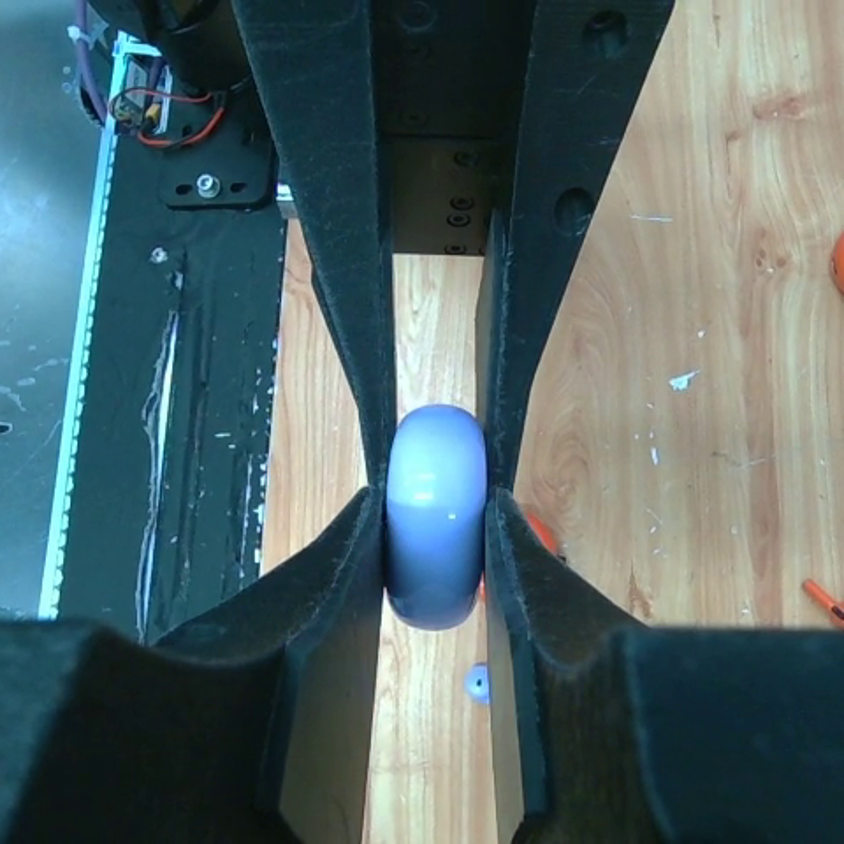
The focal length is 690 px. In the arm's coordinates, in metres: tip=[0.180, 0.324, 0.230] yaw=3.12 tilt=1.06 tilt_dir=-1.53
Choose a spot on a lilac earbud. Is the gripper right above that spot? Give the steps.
Lilac earbud: at (438, 458)
Where the gripper would land: (436, 507)
Offset right in the picture ≈ 0.003 m
Offset up in the picture ≈ 0.009 m
Picture right, in the arm's axes = (cos(yaw), sin(yaw)) = (cos(3.12), sin(3.12)) = (-1.000, 0.022)
Picture up, in the arm's axes = (-sin(yaw), cos(yaw)) = (-0.022, -1.000)
Move = offset right * picture right + offset up * picture up = 0.003 * (-1.000, 0.022) + 0.009 * (-0.022, -1.000) = (-0.003, -0.009) m
Goal = tip + move = (0.180, 0.324) + (-0.003, -0.009) = (0.177, 0.315) m
Distance to move = sqrt((-0.003)^2 + (-0.009)^2) = 0.009 m
Lined up (within 0.02 m)? 0.009 < 0.02, so yes
